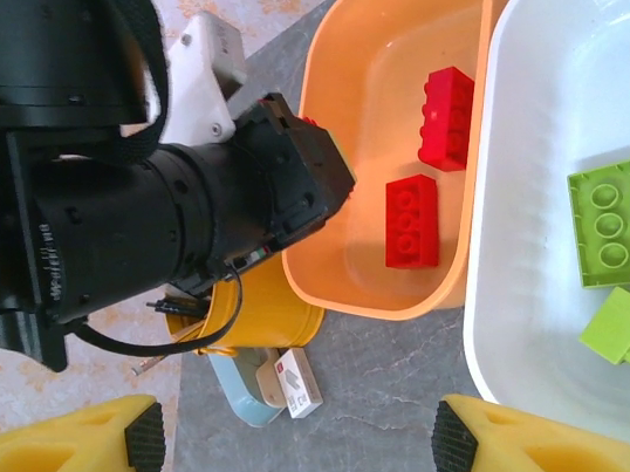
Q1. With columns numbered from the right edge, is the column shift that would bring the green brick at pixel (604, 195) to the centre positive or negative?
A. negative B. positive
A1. B

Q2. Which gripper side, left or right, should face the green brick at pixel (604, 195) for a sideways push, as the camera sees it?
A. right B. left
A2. A

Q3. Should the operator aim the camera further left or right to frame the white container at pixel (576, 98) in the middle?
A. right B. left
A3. A

